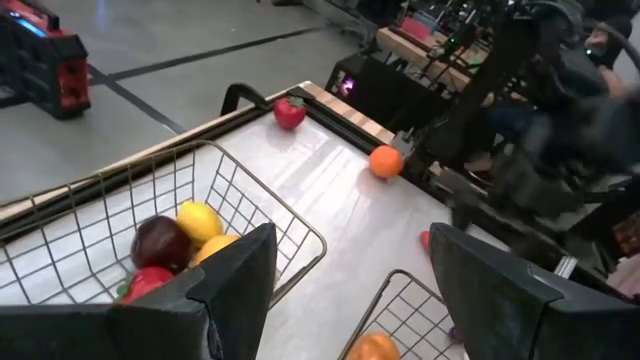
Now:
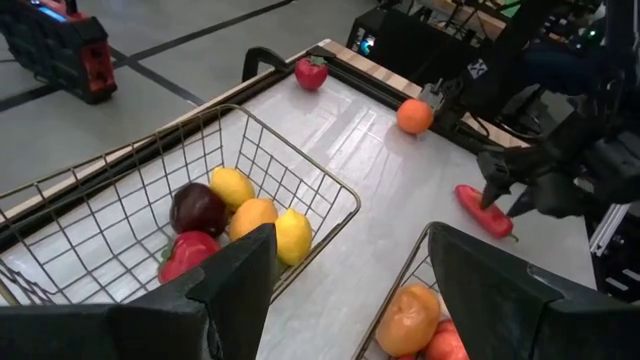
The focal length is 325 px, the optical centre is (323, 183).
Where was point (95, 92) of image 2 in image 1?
[66, 108]
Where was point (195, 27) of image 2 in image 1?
[179, 54]
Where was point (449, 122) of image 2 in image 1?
[418, 169]
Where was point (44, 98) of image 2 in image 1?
[9, 109]
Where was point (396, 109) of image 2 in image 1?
[369, 153]
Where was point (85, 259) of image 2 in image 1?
[30, 292]
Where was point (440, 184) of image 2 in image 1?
[406, 229]
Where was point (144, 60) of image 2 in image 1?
[123, 81]
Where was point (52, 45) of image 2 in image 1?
[26, 58]
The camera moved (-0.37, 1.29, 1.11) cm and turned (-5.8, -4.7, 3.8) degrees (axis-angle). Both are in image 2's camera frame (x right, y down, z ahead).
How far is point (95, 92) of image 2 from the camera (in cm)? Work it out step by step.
Match in image 1: (66, 108)
Lens distortion: small
Without the rotation = (66, 108) rotated by (5.8, 4.7, -3.8) degrees = (96, 94)
Parallax in y = 94 - 92 = 2 px, too small to triangulate
Estimated depth ≈ 172.6 cm
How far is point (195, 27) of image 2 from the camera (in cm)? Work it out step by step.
Match in image 1: (179, 54)
Lens distortion: small
Without the rotation = (179, 54) rotated by (5.8, 4.7, -3.8) degrees = (195, 29)
Parallax in y = 29 - 27 = 2 px, too small to triangulate
Estimated depth ≈ 264.3 cm
